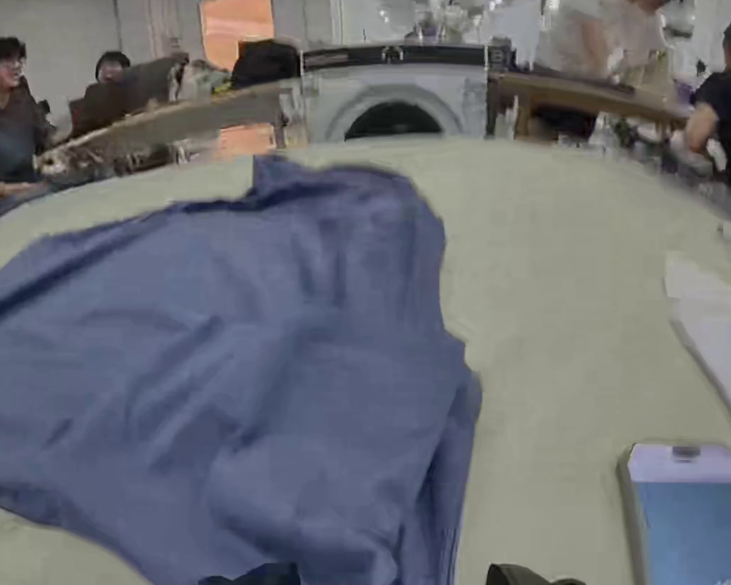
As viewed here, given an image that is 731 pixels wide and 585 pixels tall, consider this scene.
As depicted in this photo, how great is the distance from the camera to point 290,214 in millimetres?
433

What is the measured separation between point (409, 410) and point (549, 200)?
17.37 inches

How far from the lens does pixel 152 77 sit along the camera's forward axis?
1356 millimetres

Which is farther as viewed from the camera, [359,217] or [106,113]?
[106,113]

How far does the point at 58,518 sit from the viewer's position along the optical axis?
14.5cm

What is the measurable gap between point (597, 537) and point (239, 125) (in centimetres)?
148.1

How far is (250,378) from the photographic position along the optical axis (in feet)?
0.672

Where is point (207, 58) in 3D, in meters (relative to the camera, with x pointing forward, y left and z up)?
(1.257, 0.553, 0.855)

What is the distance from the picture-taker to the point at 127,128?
1167 millimetres

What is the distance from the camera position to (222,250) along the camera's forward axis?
0.370m

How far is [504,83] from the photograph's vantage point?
1.177 m

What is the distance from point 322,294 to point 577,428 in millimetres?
184

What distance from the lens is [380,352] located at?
0.222m

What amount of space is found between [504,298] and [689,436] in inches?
6.21

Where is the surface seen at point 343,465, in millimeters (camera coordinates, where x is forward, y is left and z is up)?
(159, 10, -72)

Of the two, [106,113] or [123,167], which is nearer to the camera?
[106,113]

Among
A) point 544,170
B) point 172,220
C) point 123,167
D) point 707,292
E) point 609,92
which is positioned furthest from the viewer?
point 123,167

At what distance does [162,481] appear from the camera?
16.3 centimetres

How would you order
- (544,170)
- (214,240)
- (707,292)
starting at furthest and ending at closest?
(544,170) > (214,240) > (707,292)

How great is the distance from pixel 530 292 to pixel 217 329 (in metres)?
0.225

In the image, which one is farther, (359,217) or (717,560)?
(359,217)

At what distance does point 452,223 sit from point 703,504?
1.144 feet

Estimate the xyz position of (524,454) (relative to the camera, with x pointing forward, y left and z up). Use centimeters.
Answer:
(16.7, -7.4, -7.3)
